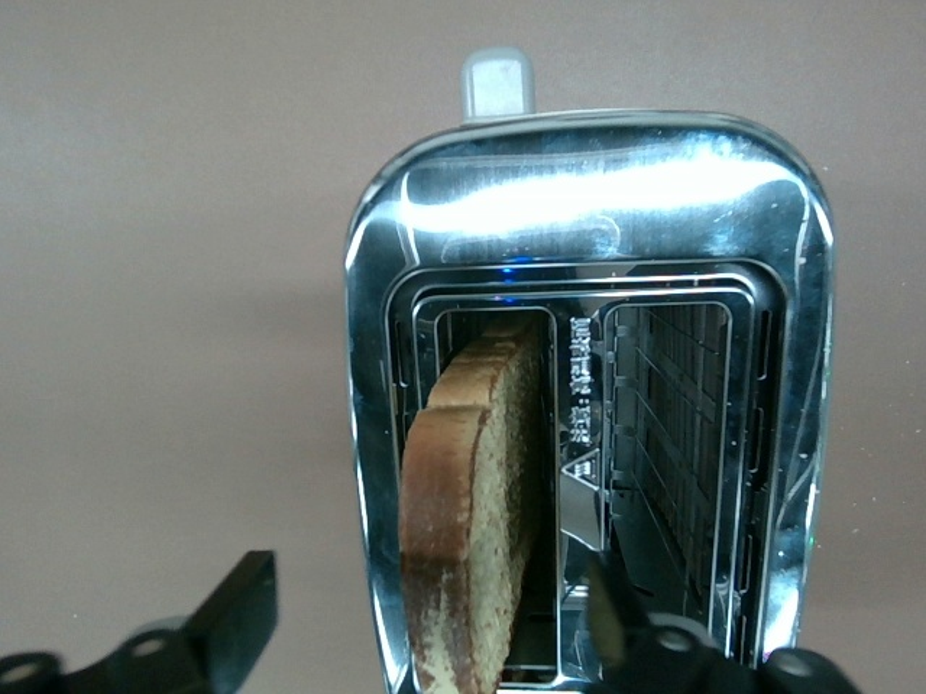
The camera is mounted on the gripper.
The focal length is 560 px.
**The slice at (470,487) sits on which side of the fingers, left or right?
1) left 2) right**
2)

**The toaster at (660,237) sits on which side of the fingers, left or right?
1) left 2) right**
2)

